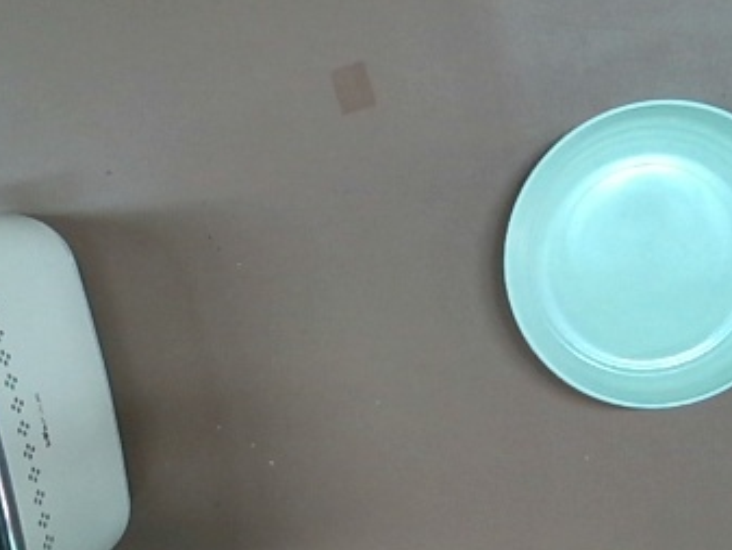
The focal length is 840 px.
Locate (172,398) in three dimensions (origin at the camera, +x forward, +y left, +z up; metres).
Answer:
(0.593, 0.138, -0.089)

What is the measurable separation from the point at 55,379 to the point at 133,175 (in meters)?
0.158

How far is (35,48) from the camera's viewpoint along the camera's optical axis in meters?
0.579

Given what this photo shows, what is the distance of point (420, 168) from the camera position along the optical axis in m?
0.573

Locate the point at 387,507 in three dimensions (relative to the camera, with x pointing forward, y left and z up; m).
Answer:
(0.592, -0.016, -0.167)

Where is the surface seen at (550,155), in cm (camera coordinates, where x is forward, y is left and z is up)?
(54.9, -11.8, 7.5)

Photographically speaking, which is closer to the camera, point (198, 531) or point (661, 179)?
point (661, 179)

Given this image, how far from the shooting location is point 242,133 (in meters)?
0.577

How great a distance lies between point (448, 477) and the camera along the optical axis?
0.588m

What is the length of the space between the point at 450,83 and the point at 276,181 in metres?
0.132

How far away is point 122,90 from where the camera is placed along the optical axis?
0.579 metres

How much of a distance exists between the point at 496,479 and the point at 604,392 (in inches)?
3.87

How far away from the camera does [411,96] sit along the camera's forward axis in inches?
22.43

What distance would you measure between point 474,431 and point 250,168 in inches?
9.36

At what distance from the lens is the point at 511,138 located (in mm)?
568

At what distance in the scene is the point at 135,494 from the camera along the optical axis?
1.969 feet

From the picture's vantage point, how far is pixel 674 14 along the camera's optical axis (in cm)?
55.8

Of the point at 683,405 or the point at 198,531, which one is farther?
the point at 198,531

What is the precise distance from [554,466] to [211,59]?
1.193 feet

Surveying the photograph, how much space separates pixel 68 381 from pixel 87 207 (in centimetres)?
13.2

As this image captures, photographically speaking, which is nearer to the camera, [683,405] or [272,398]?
[683,405]
